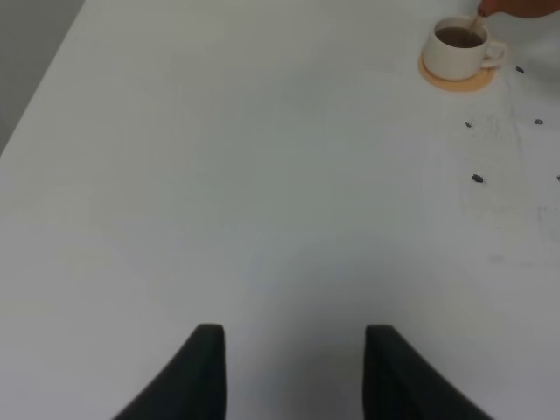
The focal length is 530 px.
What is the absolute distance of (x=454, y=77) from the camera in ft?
1.64

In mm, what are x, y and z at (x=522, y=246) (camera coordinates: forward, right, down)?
(406, 181, 25)

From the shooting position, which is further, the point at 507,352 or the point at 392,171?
the point at 392,171

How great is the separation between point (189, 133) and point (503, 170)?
27.4cm

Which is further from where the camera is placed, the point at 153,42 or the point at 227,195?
the point at 153,42

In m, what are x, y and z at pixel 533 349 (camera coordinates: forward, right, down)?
(0.358, 0.166, 0.091)

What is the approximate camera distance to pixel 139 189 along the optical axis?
439 mm

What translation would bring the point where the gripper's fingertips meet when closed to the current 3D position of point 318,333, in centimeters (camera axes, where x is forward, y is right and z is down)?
(24.2, 2.0, 5.3)

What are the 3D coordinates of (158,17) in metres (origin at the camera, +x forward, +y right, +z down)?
(0.580, -0.137, -0.213)

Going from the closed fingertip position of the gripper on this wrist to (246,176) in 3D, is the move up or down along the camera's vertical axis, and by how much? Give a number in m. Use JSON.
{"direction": "up", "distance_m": 0.061}

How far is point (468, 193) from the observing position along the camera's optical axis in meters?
0.44

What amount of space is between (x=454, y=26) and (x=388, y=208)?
0.20 meters

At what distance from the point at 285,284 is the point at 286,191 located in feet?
0.29

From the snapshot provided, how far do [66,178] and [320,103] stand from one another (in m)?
0.23

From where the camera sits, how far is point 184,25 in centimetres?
57.1

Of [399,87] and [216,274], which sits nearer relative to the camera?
[216,274]

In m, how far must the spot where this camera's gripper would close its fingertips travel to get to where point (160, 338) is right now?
0.26

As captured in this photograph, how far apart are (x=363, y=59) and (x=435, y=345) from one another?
0.995 feet

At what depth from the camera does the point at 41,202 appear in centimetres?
43.2

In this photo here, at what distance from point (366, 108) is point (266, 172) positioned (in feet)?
0.39

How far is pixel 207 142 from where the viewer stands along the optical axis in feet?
1.54

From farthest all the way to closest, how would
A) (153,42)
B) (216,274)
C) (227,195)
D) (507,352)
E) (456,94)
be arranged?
1. (153,42)
2. (456,94)
3. (227,195)
4. (216,274)
5. (507,352)

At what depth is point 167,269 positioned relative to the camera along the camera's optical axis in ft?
1.30

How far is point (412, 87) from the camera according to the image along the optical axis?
1.683 ft

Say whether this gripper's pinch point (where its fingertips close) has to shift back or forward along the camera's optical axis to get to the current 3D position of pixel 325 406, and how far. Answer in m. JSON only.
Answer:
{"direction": "forward", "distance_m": 0.214}

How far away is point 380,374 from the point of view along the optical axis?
0.11m

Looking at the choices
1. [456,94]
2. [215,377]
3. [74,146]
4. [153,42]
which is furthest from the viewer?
[153,42]
